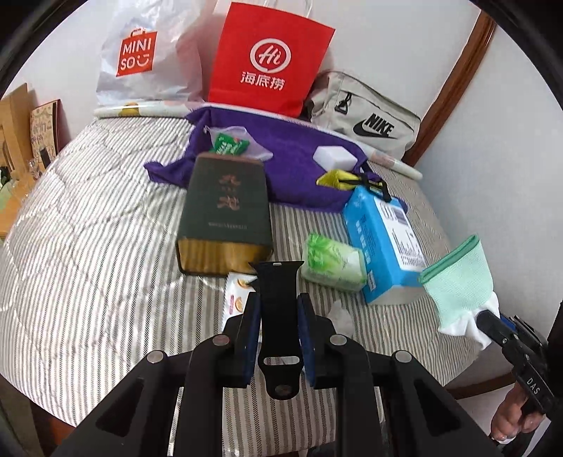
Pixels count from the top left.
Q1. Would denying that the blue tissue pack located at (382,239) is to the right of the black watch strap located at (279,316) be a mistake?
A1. Yes

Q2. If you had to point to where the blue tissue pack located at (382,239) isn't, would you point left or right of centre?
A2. Left

